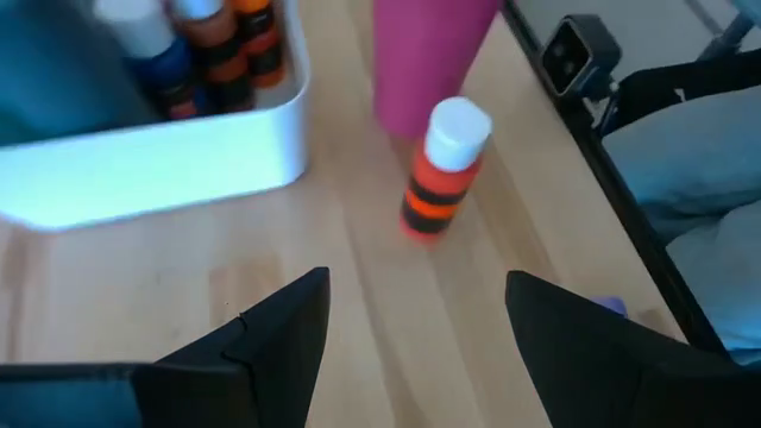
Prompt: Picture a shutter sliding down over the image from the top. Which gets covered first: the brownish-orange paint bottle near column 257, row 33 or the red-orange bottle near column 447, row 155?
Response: the brownish-orange paint bottle

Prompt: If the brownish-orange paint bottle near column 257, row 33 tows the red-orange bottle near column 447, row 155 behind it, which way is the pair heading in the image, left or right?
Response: left

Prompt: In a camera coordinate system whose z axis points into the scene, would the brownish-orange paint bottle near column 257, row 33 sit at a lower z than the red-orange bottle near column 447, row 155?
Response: no

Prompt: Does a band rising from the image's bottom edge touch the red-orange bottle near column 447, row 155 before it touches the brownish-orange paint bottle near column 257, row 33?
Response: yes

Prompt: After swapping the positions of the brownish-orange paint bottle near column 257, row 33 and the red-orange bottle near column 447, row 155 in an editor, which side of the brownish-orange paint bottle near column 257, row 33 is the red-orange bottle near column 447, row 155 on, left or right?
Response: left

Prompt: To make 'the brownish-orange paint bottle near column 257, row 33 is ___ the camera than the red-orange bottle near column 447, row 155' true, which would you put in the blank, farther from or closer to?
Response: farther from

